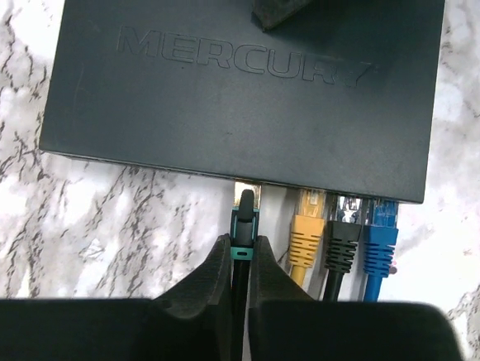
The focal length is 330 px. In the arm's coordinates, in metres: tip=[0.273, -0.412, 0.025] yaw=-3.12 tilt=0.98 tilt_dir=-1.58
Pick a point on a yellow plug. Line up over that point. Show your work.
Yellow plug: at (309, 223)
Going straight down, the gripper lands at: (245, 243)
Gap right in the picture ~ 0.027 m
Gap up in the picture ~ 0.008 m
Picture right, in the arm's axes = (cos(yaw), sin(yaw)) = (cos(-3.12), sin(-3.12)) = (-1.000, -0.022)
Picture up, in the arm's axes = (-sin(yaw), cos(yaw)) = (0.022, -1.000)
Move = gap right * picture right + gap up * picture up = 0.027 * (-1.000, -0.022) + 0.008 * (0.022, -1.000) = (-0.027, -0.009) m
Goal = tip + move = (0.273, -0.412) + (-0.027, -0.009) = (0.246, -0.421) m
Distance to move = sqrt((-0.027)**2 + (-0.009)**2) = 0.028 m
Lined up before the move (within 0.02 m)? 0.028 >= 0.02, so no
